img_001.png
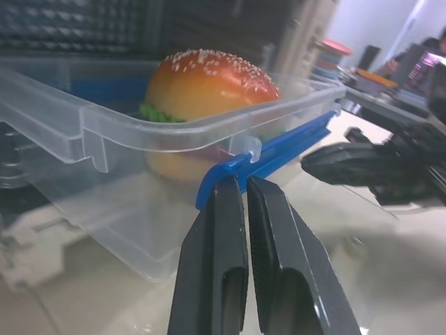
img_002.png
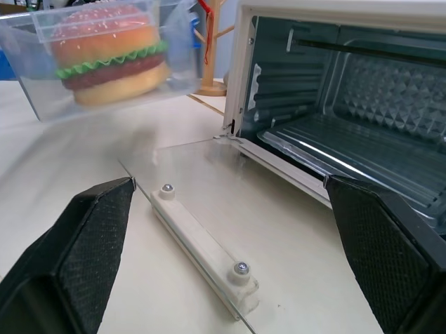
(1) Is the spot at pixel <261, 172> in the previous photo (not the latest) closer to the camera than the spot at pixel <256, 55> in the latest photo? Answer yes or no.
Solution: yes
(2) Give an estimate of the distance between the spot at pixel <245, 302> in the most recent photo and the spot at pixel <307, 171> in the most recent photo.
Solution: 16.9 cm
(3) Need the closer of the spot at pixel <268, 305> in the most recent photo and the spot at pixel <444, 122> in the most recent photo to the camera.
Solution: the spot at pixel <268, 305> in the most recent photo
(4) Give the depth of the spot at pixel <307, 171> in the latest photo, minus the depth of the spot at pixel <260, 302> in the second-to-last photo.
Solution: 24.1 cm
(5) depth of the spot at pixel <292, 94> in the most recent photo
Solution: 40.1 cm
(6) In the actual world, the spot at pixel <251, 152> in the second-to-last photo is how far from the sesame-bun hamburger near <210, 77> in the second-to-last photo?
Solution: 7.7 cm
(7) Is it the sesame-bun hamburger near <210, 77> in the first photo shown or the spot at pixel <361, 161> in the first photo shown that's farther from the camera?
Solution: the spot at pixel <361, 161> in the first photo shown
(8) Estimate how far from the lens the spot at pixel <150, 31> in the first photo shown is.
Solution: 36.4 cm
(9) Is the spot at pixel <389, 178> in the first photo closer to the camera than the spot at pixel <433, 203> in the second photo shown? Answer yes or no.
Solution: yes
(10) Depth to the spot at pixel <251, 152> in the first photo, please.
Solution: 12.2 cm
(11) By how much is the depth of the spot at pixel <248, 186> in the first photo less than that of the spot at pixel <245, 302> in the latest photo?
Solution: 9.7 cm
